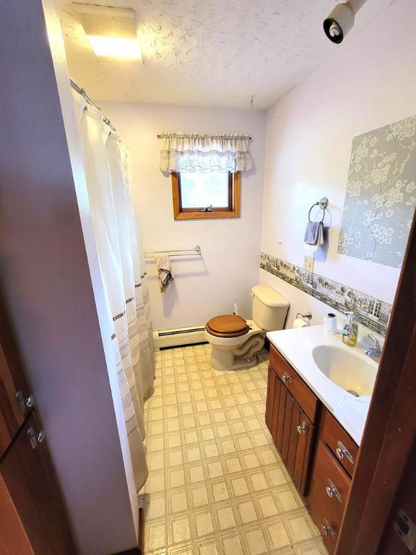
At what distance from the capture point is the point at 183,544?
41.8 inches

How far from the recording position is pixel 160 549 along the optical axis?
1044 mm

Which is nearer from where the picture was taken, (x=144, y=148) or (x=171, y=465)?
(x=171, y=465)

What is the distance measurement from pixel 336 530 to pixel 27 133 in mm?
1683

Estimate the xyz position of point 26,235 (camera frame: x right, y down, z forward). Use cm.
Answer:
(-47, -11, 58)

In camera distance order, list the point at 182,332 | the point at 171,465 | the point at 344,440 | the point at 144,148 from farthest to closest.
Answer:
the point at 182,332
the point at 144,148
the point at 171,465
the point at 344,440

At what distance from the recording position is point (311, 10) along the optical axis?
3.35 feet

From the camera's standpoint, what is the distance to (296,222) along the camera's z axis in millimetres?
1831

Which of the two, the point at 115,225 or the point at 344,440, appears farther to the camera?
the point at 115,225

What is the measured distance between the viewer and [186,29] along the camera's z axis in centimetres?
112

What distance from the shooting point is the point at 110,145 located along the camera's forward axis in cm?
126

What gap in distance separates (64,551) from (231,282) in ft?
6.96

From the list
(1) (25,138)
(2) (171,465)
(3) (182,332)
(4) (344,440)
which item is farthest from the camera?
(3) (182,332)

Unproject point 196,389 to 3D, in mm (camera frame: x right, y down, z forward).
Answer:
(-99, 990, 1981)

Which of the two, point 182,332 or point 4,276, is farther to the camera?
point 182,332

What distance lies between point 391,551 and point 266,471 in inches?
47.0

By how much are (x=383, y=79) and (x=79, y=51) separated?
161cm

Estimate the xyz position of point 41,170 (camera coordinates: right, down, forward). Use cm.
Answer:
(-41, -26, 55)

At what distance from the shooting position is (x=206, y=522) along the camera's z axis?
113 cm

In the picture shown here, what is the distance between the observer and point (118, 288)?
1.13 metres

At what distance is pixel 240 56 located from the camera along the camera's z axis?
1327 mm

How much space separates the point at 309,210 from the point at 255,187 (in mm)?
848

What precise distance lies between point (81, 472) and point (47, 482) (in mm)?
111
